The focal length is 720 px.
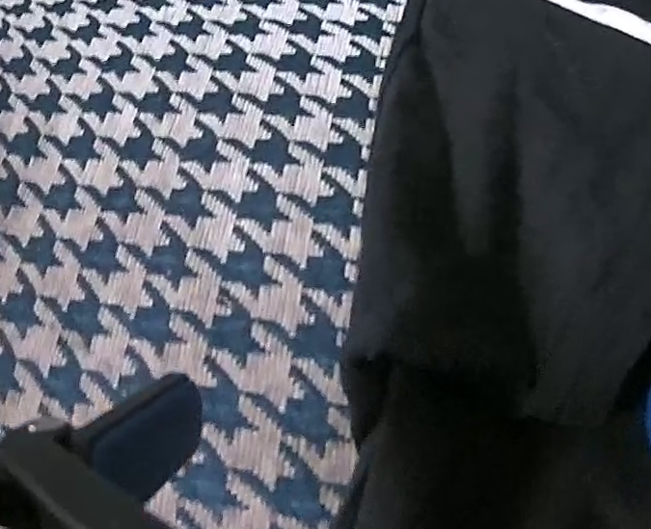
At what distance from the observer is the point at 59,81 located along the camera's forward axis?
0.881 feet

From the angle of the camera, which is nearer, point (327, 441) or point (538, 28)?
point (327, 441)

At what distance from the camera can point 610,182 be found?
0.20 meters

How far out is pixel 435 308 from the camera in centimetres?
17.4

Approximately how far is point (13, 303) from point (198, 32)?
12.9cm

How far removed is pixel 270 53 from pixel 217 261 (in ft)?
0.30

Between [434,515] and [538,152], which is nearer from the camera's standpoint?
[434,515]

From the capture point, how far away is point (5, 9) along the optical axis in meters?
0.30

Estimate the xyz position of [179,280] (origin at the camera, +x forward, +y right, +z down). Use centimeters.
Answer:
(21.0, -4.3, 0.5)

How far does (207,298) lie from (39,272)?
0.06 meters

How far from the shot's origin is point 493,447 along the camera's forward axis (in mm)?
160

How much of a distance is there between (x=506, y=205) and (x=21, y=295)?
151 mm

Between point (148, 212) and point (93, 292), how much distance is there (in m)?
0.03

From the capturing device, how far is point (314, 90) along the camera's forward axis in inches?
9.68

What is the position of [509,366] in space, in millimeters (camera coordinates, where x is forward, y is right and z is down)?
(169, 44, 25)

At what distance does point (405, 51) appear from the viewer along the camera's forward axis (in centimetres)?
23.8

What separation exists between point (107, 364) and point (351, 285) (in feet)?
0.24

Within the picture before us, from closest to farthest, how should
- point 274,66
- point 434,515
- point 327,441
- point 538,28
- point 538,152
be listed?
point 434,515
point 327,441
point 538,152
point 538,28
point 274,66

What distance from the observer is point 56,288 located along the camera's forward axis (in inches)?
8.44

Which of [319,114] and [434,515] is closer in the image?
[434,515]

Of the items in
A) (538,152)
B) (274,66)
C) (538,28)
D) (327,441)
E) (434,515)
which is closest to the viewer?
(434,515)

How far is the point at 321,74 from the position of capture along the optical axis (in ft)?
0.82

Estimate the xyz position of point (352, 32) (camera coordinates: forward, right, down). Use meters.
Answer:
(0.262, 0.009, -0.087)
